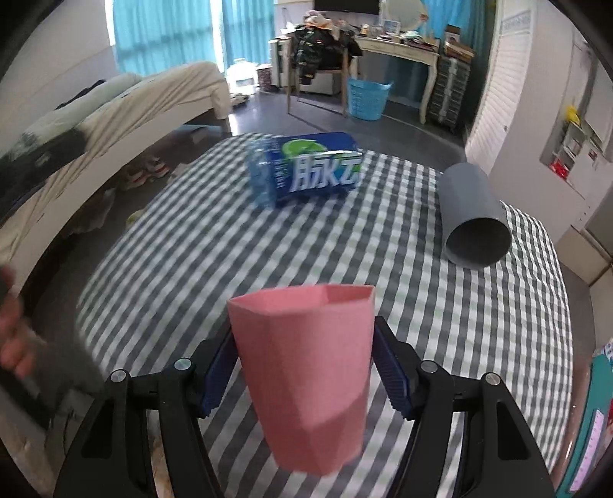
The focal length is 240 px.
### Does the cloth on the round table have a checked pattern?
Yes, it does

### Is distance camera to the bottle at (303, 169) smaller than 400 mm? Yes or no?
Yes

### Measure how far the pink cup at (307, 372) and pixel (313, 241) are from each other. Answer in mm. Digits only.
157

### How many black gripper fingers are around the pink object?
Two

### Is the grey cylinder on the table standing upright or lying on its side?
Lying on its side

